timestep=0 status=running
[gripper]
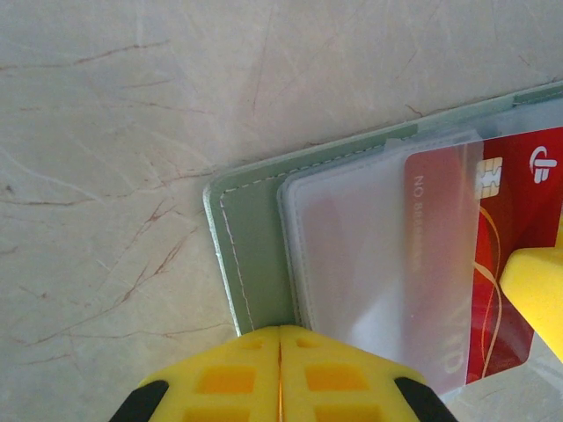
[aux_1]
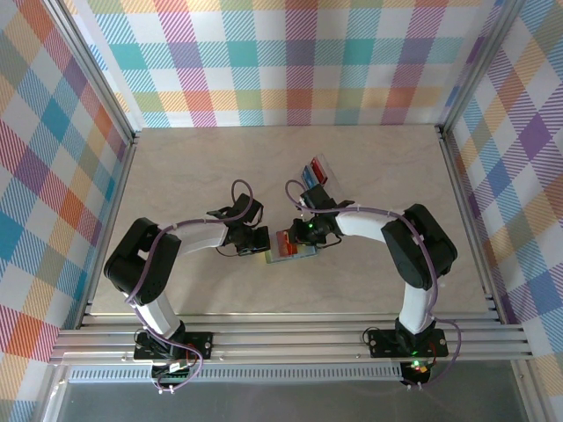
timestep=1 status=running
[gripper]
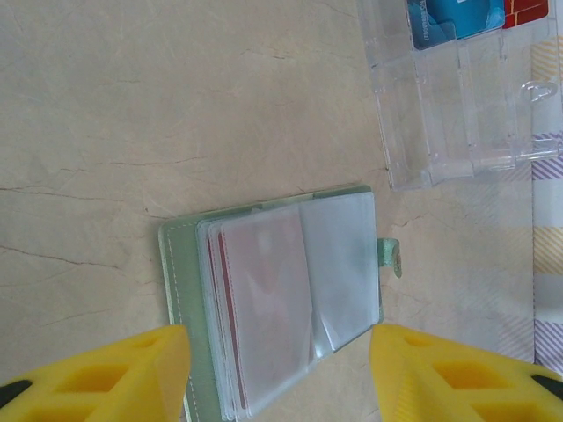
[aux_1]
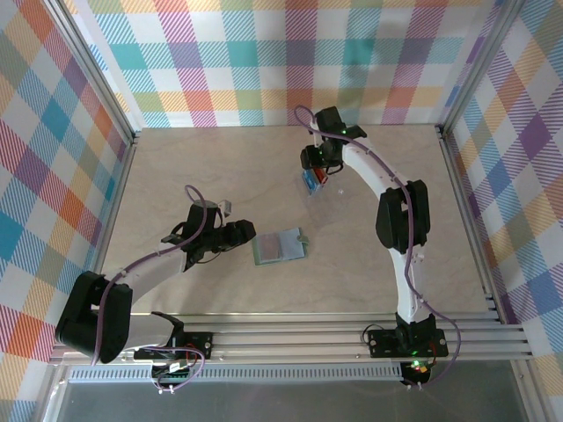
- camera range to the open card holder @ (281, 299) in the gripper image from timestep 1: 8 in
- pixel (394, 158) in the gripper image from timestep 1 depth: 11 in
